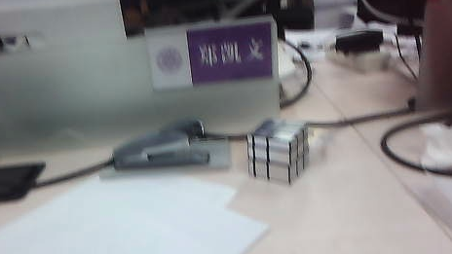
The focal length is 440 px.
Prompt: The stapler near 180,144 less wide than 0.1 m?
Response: Yes.

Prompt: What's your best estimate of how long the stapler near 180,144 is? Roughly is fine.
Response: 0.16 m.

